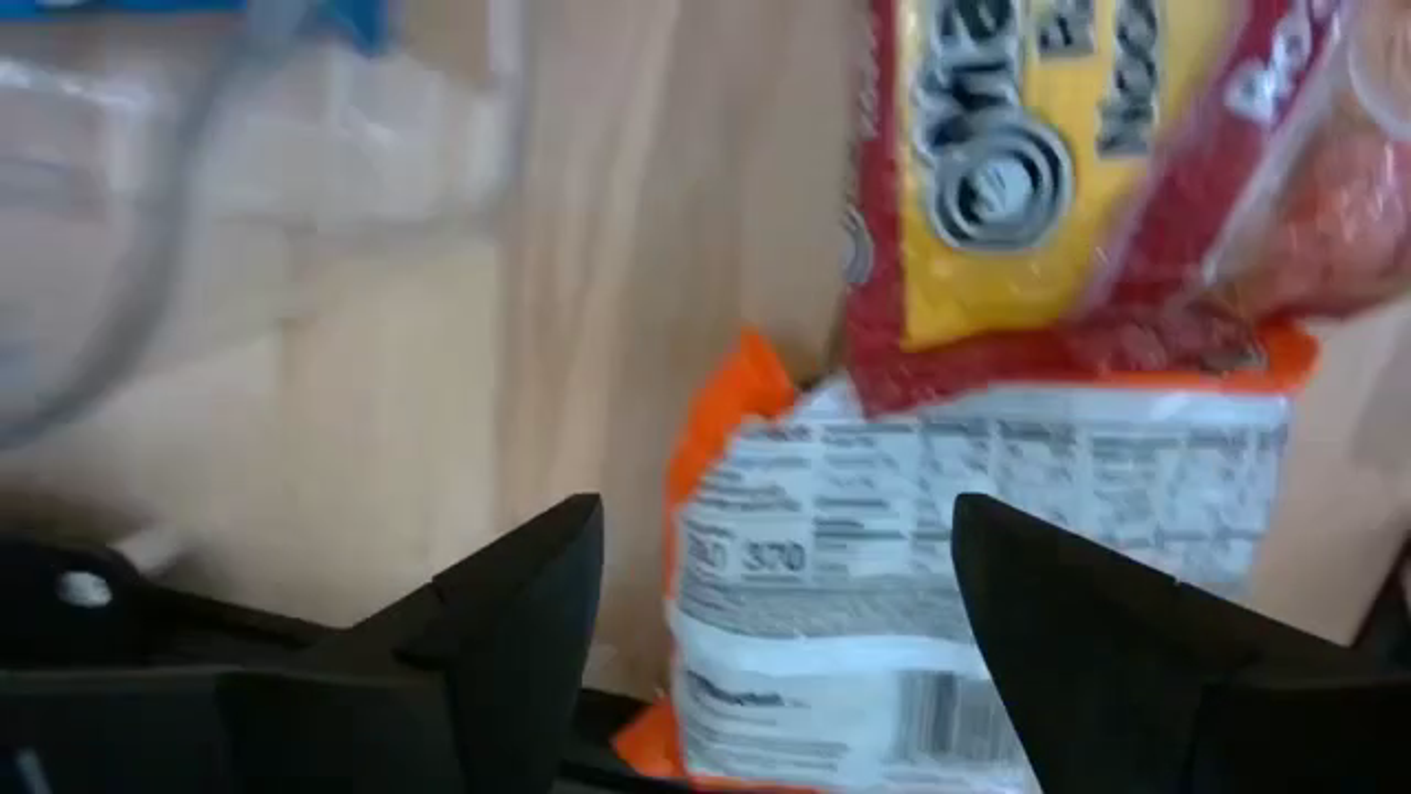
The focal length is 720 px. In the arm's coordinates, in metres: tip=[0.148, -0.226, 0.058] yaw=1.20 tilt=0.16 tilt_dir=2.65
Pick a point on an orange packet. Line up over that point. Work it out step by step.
Orange packet: pixel (849, 563)
Spot straight below the gripper: (764, 481)
Error right in the picture ≈ 0.017 m
Error up in the picture ≈ -0.016 m
Picture right, in the arm's axes = (cos(yaw), sin(yaw)) = (cos(1.20), sin(1.20)) = (0.362, 0.932)
Picture up, in the arm's axes = (-sin(yaw), cos(yaw)) = (-0.932, 0.362)
Move = error right × picture right + error up × picture up = 0.017 × (0.362, 0.932) + (-0.016) × (-0.932, 0.362) = (0.021, 0.010) m
Goal = tip + move = (0.148, -0.226) + (0.021, 0.010) = (0.169, -0.216) m
Distance to move = √(0.021² + 0.010²) = 0.023 m
Lined up to begin with (within 0.02 m)? 0.023 ≥ 0.02, so no
